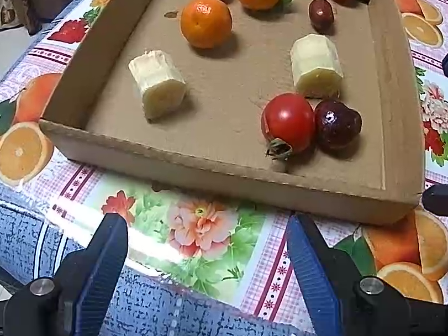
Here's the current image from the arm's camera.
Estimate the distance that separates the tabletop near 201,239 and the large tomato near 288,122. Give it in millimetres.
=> I'd say 75 millimetres.
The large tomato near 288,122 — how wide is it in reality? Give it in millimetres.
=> Around 29 millimetres across.
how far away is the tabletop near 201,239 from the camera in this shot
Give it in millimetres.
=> It's 169 millimetres away.
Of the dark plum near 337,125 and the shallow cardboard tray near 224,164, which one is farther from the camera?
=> The dark plum is further.
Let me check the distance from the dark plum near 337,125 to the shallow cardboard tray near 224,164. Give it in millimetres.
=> That's roughly 72 millimetres.
